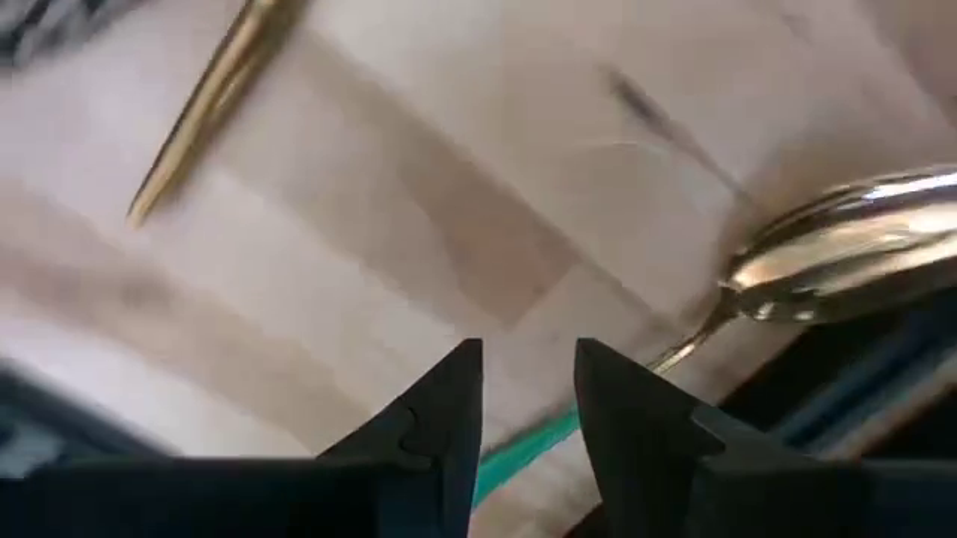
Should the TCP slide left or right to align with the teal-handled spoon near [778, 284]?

right

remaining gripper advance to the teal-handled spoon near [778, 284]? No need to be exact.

~0.03 m

